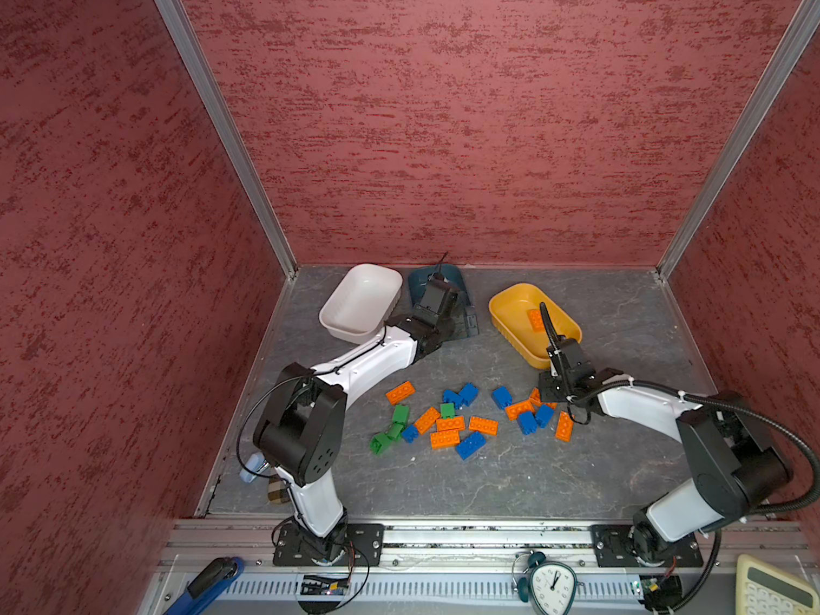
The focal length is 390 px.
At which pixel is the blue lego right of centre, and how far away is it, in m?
(502, 395), 0.974 m
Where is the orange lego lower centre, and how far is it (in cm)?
(438, 441), 87.3 cm
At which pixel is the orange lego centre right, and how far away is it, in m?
(490, 427), 0.902 m
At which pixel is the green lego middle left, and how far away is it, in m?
(392, 433), 0.891 m
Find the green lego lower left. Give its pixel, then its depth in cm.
(379, 442), 86.3 cm
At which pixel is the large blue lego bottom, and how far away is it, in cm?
(467, 449), 86.6 cm
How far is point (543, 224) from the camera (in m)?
1.13
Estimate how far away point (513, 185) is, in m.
1.03
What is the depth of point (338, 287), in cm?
110.4
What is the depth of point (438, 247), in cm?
121.6
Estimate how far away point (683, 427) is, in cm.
48.6
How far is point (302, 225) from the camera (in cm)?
115.9
